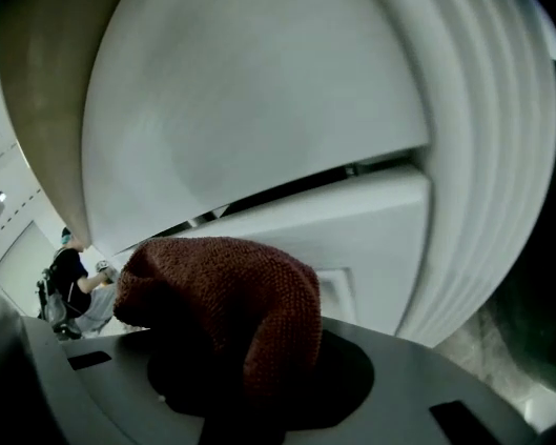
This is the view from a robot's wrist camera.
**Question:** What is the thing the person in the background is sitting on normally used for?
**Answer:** Sitting on

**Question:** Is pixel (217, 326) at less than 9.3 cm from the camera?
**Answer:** Yes

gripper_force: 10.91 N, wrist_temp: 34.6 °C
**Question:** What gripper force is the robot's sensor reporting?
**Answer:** The gripper force is 10.91 N.

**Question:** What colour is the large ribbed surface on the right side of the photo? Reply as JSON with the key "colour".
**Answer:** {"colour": "white"}

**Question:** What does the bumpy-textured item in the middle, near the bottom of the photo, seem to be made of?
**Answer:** Woven or knitted fabric

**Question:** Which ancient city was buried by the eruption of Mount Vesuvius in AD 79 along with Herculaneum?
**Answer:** Pompeii

